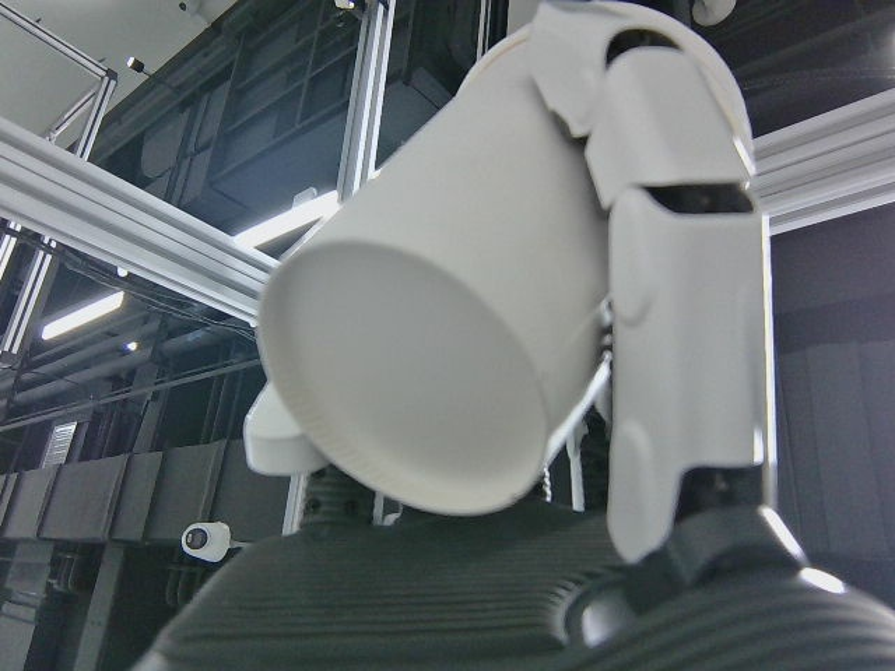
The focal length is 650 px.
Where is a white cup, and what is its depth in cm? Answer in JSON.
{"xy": [430, 325], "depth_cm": 10.0}
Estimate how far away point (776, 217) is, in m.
0.453
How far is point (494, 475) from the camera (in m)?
0.111
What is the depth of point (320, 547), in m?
0.112
